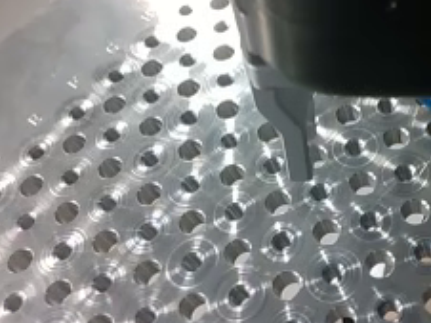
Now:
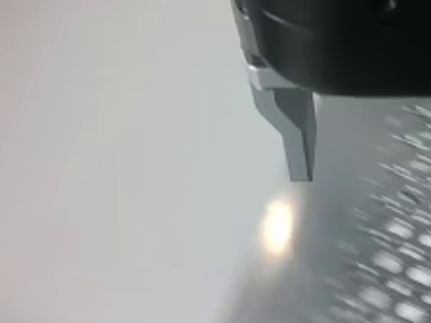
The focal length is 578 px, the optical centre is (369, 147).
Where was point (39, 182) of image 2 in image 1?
out of view
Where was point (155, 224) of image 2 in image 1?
out of view
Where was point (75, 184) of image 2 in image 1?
out of view
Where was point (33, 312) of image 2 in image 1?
out of view
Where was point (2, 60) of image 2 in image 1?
out of view
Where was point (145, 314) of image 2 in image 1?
out of view
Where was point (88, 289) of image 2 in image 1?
out of view
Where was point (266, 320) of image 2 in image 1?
out of view
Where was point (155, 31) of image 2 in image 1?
out of view
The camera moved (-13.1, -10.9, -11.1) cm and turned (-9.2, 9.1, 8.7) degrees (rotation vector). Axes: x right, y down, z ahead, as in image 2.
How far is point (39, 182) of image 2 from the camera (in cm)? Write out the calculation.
In image 1: out of view, so can't triangulate
Estimated depth ≈ 34.3 cm
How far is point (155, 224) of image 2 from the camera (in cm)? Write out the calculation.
In image 1: out of view, so can't triangulate
Estimated depth ≈ 33.0 cm
